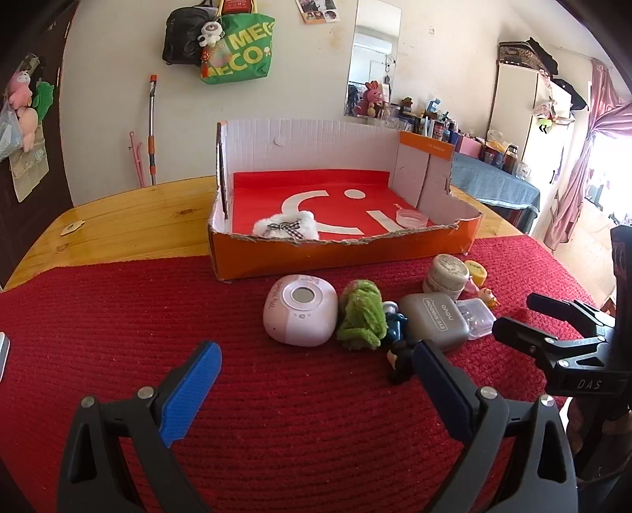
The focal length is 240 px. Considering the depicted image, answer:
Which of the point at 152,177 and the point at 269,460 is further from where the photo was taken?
the point at 152,177

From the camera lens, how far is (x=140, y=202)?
31.6 centimetres

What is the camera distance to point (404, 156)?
34.1 cm

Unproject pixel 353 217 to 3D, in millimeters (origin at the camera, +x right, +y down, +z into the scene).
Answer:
(45, -69, 287)

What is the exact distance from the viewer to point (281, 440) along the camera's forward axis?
3.90 inches

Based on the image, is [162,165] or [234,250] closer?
[234,250]

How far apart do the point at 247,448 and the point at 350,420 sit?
5.5 cm

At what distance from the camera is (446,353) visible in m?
0.14

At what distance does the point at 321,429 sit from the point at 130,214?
0.37 meters

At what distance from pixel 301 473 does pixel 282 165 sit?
35.3 centimetres

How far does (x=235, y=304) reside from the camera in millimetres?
166

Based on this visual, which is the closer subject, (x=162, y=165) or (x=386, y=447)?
(x=386, y=447)

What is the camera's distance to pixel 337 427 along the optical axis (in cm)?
10.7

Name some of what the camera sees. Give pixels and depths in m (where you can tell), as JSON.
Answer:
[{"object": "wooden table", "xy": [130, 221], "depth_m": 0.264}, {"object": "green plush", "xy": [362, 316], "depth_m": 0.133}, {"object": "open orange cardboard box", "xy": [340, 257], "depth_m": 0.190}, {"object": "clear lid", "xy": [412, 218]}, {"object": "white fluffy bow", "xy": [286, 229], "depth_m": 0.207}]

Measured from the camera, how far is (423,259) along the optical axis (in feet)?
0.76

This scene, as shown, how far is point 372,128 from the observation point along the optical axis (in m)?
0.33

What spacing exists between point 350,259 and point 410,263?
0.07 meters

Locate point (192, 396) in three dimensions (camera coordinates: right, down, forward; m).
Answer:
(-0.047, 0.046, 0.074)
